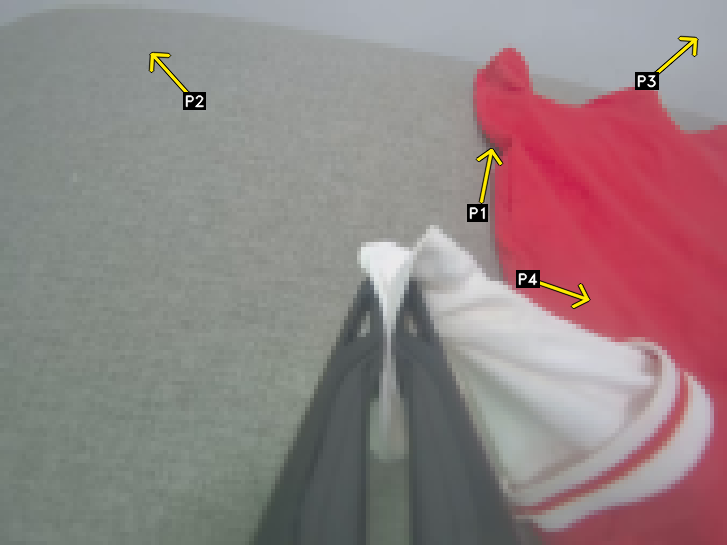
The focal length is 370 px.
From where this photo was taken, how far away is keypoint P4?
~16.2 cm
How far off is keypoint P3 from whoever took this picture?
~43.8 cm
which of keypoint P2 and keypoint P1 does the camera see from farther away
keypoint P2
